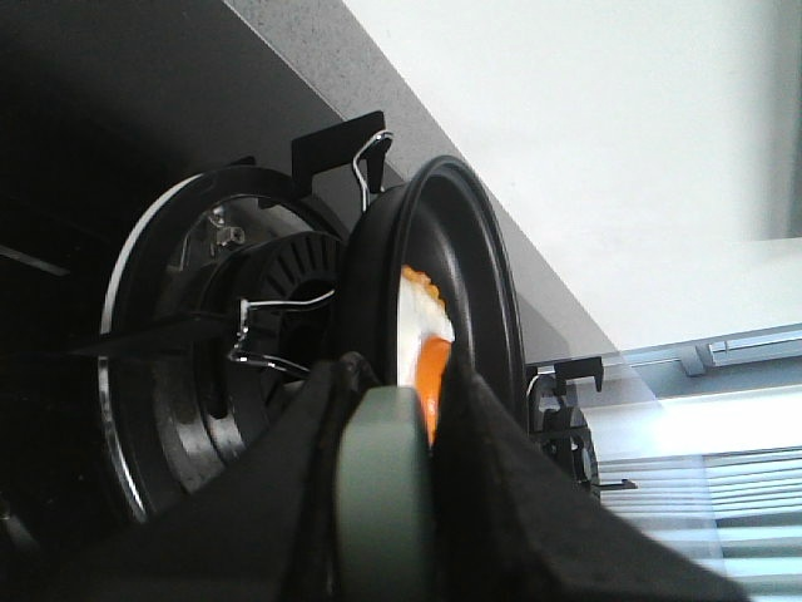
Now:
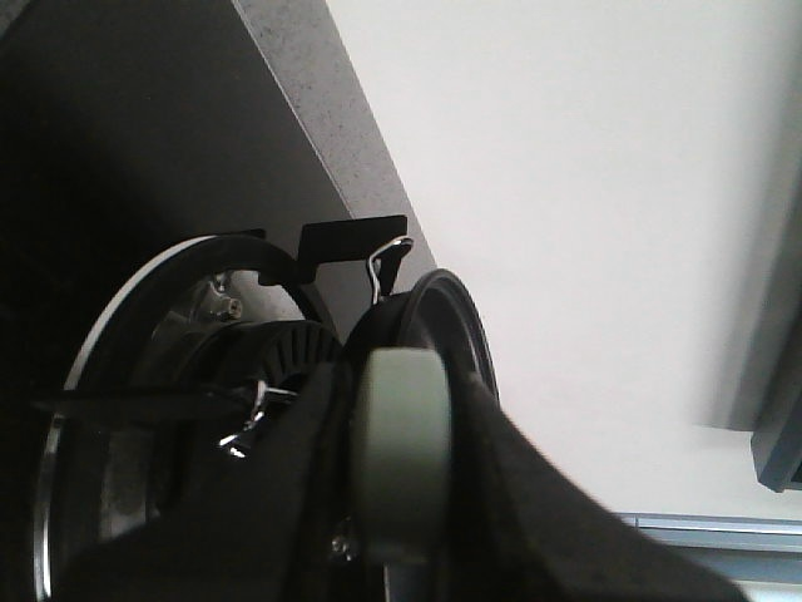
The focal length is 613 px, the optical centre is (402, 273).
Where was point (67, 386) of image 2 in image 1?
[102, 331]
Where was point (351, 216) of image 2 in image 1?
[342, 119]
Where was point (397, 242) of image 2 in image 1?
[378, 138]
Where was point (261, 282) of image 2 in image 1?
[260, 206]
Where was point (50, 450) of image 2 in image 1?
[103, 389]
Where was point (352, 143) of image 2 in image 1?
[330, 44]
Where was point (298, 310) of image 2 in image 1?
[303, 222]
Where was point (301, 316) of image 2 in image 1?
[305, 227]
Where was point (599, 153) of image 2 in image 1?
out of view
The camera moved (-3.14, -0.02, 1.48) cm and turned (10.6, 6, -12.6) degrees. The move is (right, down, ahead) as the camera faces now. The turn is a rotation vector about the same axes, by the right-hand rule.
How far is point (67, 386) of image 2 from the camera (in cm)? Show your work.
In image 1: (102, 331)
Lens distortion: small
Without the rotation = (102, 331) rotated by (-10.6, -6, 12.6) degrees = (-10, 374)
Disparity in x = -10 - 67 = -77 px
Pixels from centre = -10 - 402 = -412 px
Depth = (focal length · move right - pixels from centre · move ahead) / disparity = (613 · (-3.14) - (-412) · 1.48) / (-77) = (-1924.82 - (-609.76)) / (-77) = -1315.06 / (-77) = 17.1 cm
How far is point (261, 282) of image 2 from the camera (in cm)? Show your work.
In image 1: (260, 206)
Lens distortion: small
Without the rotation = (260, 206) rotated by (-10.6, -6, 12.6) degrees = (198, 281)
Disparity in x = 198 - 261 = -63 px
Pixels from centre = 198 - 402 = -204 px
Depth = (focal length · move right - pixels from centre · move ahead) / disparity = (613 · (-3.14) - (-204) · 1.48) / (-63) = (-1924.82 - (-301.92)) / (-63) = -1622.9 / (-63) = 25.8 cm
